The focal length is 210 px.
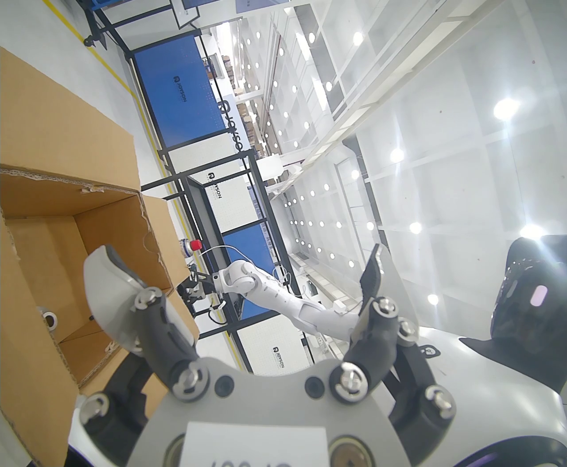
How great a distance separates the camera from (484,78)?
242.7 centimetres

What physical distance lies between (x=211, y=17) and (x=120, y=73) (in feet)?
4.99

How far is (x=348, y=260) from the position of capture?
611.4 cm

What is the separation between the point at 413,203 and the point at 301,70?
3.63 meters

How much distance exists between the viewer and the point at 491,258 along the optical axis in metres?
3.02

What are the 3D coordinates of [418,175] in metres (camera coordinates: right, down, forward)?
(2.769, -1.150, 3.863)

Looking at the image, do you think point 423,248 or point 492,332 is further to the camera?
point 423,248

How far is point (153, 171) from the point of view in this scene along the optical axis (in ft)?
8.75

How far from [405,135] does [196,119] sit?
3.71 meters

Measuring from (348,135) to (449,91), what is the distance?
2.17 m

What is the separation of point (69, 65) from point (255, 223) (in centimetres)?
249.0

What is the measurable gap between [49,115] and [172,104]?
3.51 metres

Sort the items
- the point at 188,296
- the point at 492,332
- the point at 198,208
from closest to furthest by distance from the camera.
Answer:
the point at 492,332
the point at 188,296
the point at 198,208

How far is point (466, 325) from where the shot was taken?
3457 millimetres

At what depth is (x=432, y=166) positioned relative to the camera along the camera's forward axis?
358.9 centimetres

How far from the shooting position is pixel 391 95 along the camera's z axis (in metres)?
3.84

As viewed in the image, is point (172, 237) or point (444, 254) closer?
point (172, 237)

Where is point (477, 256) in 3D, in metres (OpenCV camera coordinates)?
(3.316, 0.315, 3.222)

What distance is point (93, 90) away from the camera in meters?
1.78

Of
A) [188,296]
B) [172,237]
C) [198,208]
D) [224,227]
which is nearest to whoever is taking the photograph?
[172,237]

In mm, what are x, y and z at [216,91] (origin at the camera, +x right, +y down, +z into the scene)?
(-857, -2282, 3240)

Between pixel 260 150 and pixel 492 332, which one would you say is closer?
pixel 492 332

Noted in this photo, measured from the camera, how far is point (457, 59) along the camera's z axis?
2.62 metres
